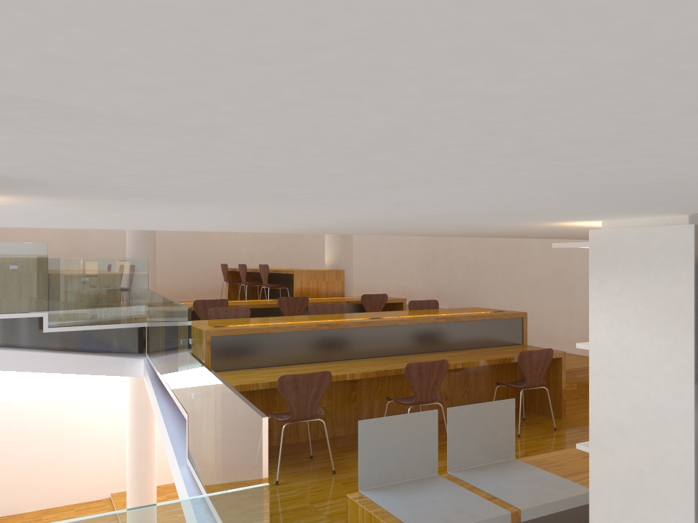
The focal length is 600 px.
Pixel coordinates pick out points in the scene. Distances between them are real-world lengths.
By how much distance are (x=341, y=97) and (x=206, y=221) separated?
1.52 meters

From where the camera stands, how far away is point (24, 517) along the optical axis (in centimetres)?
969

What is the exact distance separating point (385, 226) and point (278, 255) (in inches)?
390

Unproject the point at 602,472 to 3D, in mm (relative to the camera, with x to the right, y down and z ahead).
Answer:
(791, 659, 1883)

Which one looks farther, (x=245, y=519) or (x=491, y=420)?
(x=491, y=420)

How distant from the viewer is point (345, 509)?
3.46 metres

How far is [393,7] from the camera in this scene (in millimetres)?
298

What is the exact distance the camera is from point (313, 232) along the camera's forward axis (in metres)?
2.66

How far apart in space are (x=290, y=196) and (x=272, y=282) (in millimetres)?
9893

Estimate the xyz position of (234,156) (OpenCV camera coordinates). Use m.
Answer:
(-0.14, -0.13, 0.73)

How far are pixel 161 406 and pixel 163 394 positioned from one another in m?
0.34

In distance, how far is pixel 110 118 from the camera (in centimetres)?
53

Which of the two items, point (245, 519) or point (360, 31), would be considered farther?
point (245, 519)

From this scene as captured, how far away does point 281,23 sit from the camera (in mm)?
318

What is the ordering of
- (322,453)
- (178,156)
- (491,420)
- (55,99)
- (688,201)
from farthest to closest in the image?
(322,453)
(491,420)
(688,201)
(178,156)
(55,99)

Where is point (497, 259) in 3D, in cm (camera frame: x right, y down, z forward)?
(206, -2, 834)

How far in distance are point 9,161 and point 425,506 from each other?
2377 millimetres

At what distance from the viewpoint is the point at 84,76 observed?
1.34ft

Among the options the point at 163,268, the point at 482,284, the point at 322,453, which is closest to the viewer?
the point at 322,453

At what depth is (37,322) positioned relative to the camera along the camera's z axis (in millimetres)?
6846

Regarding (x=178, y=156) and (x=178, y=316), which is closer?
(x=178, y=156)

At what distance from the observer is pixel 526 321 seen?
5.92 meters

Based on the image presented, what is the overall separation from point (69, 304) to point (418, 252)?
5.41m
